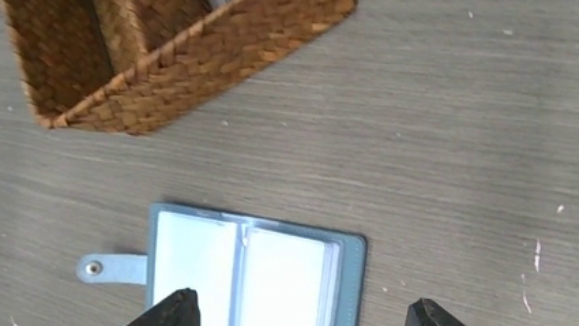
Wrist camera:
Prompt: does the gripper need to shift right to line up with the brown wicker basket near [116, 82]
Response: nope

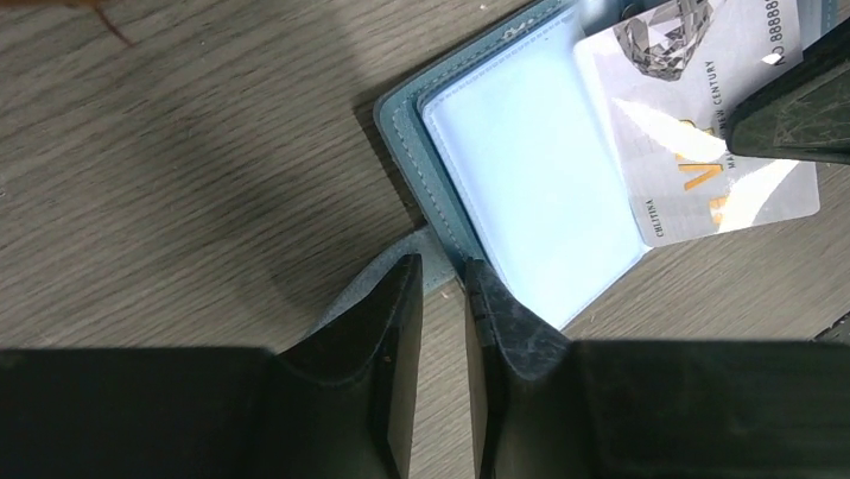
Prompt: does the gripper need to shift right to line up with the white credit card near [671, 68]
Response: yep

